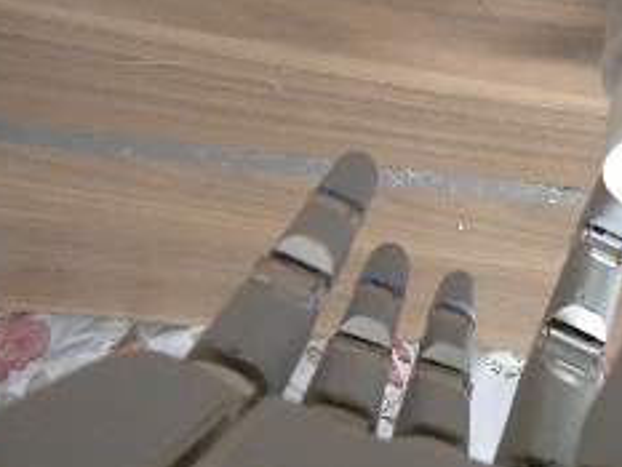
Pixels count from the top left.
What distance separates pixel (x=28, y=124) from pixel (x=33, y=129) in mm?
4
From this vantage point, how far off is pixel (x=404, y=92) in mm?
317
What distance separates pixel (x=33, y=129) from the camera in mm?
400
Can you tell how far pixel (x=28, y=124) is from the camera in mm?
396
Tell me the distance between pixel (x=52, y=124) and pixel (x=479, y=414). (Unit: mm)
407
